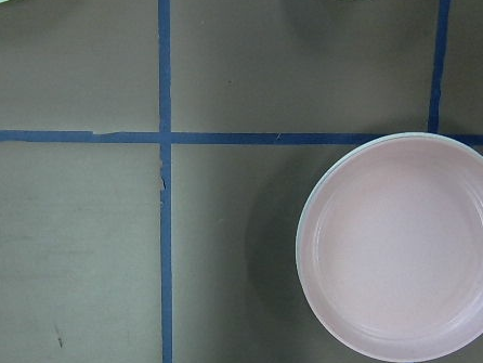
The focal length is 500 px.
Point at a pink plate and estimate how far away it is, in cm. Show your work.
Pixel: (409, 241)
Opposite edges: (408, 133), (408, 361)
Span in the image = 361 - 133 = 228 px
True span ≈ 20.8 cm
Depth = focal length · true span / span in the image = 500 · 20.8 / 228 = 45.6 cm
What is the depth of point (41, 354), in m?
0.490
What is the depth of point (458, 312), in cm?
47.4
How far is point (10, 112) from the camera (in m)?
0.445
